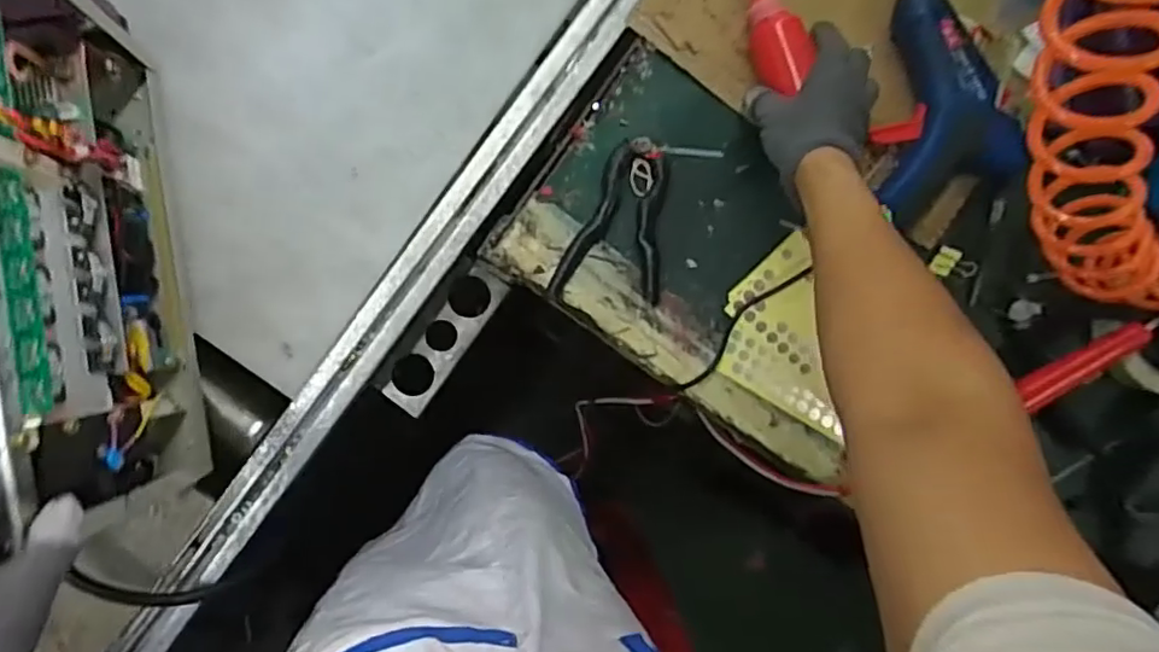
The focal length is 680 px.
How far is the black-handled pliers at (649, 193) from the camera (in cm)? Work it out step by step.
Opposite edges: (648, 139), (648, 306)
Physical size across the view ≈ 14.1 cm
Apparent size = 306 − 139 = 167 px
Depth = focal length × physical size ÷ apparent size = 680 × 14.1 ÷ 167 = 57.4 cm
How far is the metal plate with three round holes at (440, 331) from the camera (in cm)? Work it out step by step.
Opposite edges: (490, 271), (395, 405)
Physical size across the view ≈ 15.3 cm
Apparent size = √((490 − 395)² + (405 − 271)²) = 164 px
Depth = focal length × physical size ÷ apparent size = 680 × 15.3 ÷ 164 = 63.4 cm
